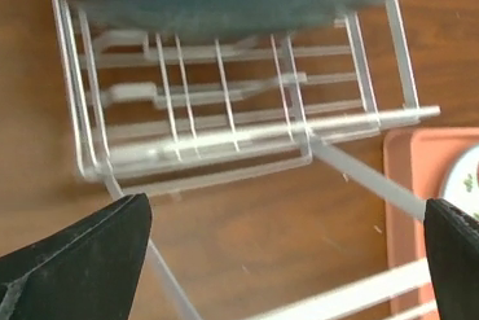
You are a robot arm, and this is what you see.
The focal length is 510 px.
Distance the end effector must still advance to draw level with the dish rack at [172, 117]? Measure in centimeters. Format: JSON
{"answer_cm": 19.7}
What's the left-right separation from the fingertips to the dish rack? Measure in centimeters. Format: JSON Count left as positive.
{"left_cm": 10.4}
